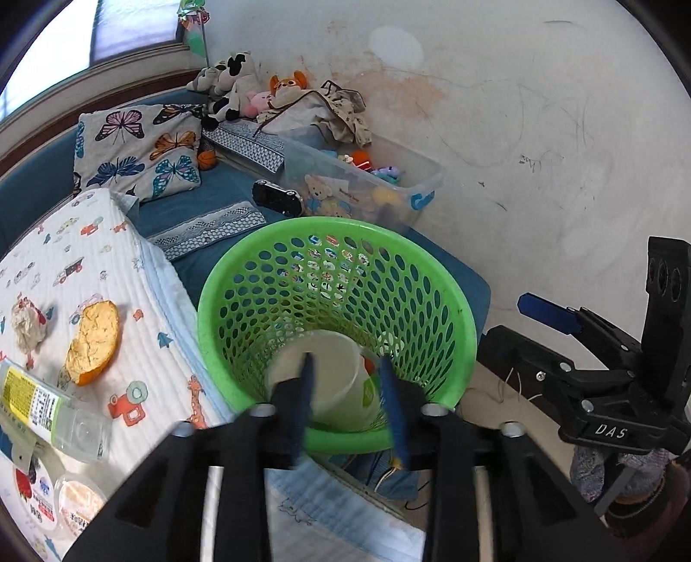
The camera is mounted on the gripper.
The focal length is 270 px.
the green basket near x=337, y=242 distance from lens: 34.5 centimeters
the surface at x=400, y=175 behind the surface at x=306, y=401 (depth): 72.0 centimeters
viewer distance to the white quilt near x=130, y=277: 21.4 centimeters
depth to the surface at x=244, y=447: 6.1 centimeters
